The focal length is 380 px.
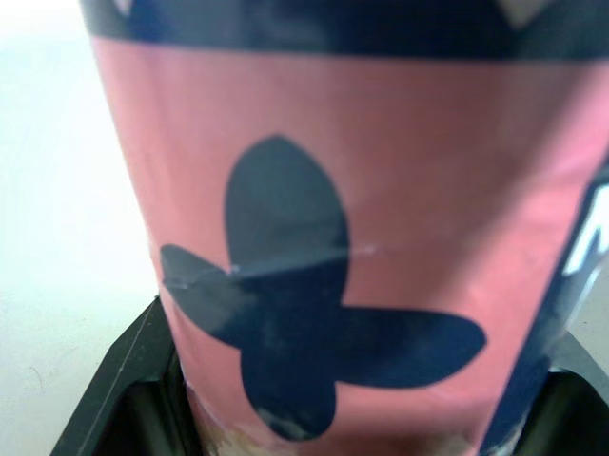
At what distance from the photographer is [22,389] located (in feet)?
0.35

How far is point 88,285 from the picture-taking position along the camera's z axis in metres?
0.12

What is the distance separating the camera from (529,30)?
0.04m

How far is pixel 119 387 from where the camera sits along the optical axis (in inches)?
2.38

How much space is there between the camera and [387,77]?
0.144 ft

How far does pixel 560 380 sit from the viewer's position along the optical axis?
63mm

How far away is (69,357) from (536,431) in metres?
0.12

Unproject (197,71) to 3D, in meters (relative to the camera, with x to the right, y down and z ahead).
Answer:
(-0.014, -0.020, 0.047)

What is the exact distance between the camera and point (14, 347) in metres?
0.11

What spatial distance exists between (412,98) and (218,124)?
0.080ft

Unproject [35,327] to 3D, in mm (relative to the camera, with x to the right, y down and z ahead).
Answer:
(-83, 31, 114)

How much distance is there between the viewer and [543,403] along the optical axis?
65mm

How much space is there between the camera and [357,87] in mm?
44

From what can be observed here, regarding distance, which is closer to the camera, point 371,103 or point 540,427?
point 371,103

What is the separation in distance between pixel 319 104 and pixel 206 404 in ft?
0.17

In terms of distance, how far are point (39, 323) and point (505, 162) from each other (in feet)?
0.43

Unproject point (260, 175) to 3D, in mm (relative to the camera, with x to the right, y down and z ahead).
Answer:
(-6, -7, 48)

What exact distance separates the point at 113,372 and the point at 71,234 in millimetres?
84

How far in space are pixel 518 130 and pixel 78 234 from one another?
0.13 m
